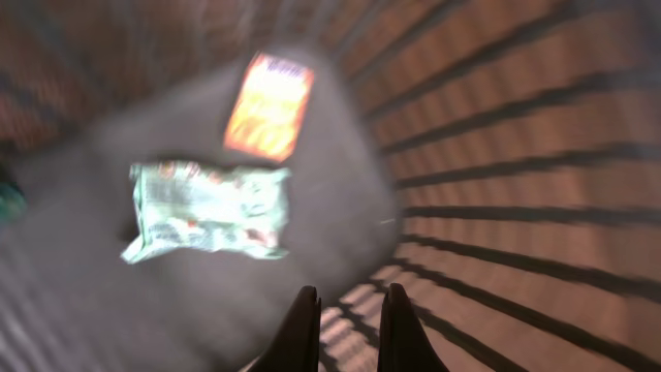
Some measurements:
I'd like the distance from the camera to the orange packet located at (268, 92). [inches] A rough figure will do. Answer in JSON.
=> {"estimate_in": 12}
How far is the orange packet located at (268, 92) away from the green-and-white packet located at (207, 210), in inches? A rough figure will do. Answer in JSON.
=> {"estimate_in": 4}
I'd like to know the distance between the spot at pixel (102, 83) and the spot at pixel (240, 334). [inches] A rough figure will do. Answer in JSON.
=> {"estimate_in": 9}
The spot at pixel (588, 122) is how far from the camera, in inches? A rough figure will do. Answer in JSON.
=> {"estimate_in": 6}
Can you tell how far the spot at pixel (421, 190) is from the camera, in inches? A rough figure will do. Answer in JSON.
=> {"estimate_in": 12}
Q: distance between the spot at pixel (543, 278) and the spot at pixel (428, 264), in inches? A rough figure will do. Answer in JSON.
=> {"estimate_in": 4}
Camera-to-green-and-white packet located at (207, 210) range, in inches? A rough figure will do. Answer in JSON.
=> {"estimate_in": 11}
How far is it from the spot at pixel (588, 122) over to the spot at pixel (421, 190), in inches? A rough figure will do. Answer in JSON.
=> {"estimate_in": 6}
